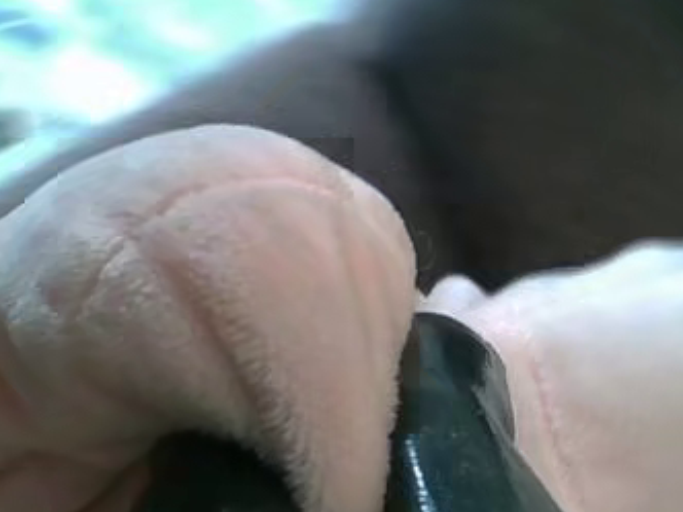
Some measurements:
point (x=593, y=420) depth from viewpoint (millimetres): 106
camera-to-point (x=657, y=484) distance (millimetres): 104
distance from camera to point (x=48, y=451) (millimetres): 85
